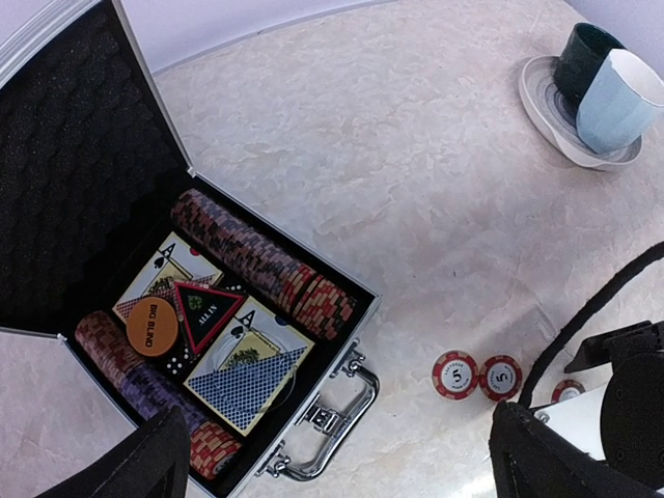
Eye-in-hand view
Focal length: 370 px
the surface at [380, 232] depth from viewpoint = 327 millimeters
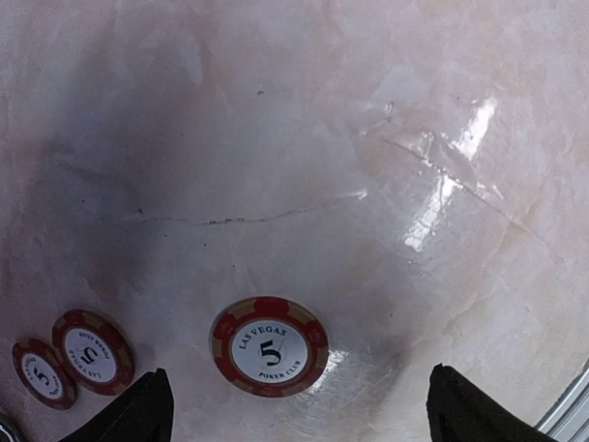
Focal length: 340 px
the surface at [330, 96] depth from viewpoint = 95 millimeters
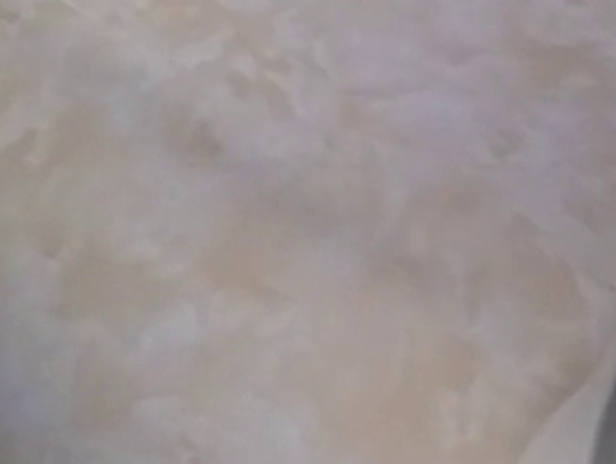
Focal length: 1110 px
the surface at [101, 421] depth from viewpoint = 297 millimeters
